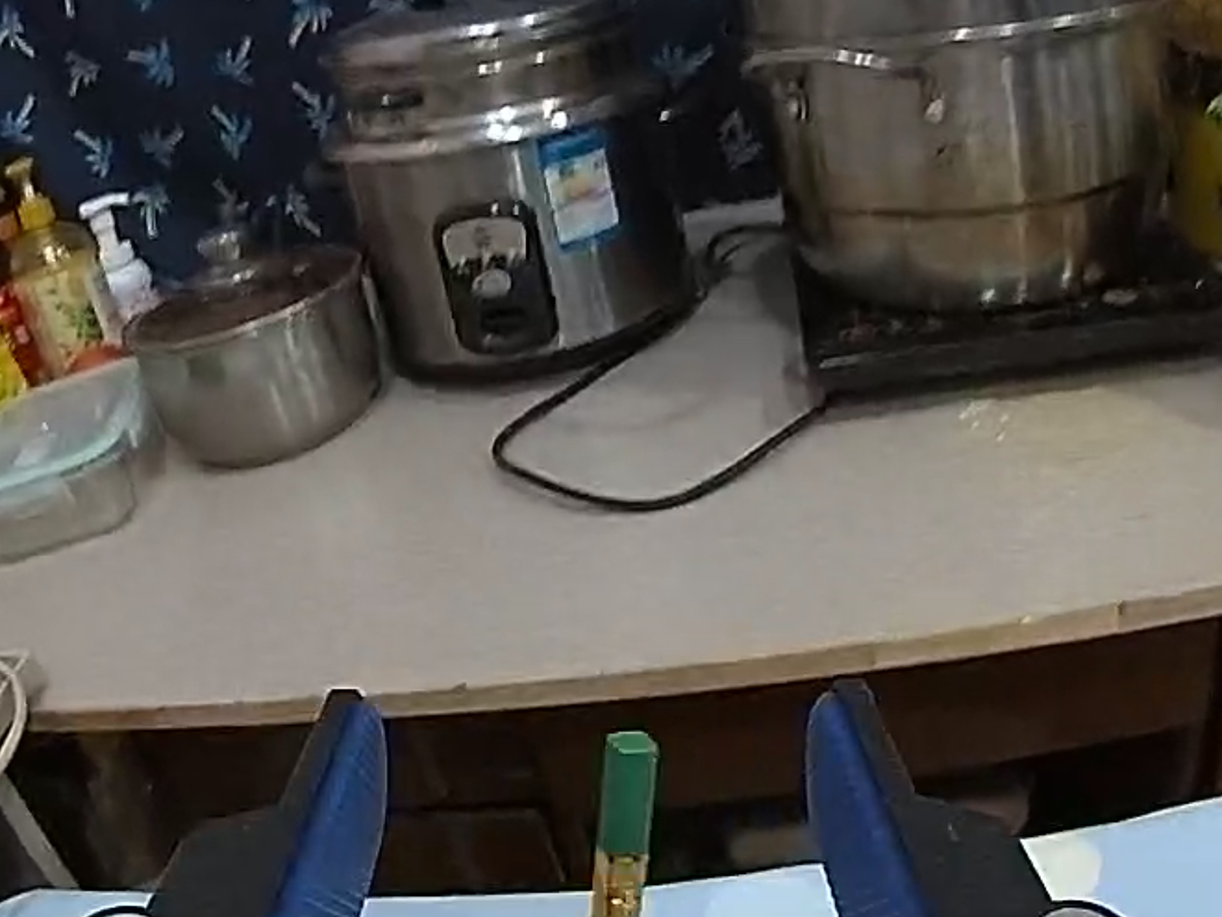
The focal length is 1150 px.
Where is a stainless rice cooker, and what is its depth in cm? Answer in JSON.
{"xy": [500, 141], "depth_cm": 72.8}
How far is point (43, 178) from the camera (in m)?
1.079
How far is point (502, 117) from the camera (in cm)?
73.0
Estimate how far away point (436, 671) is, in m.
0.542
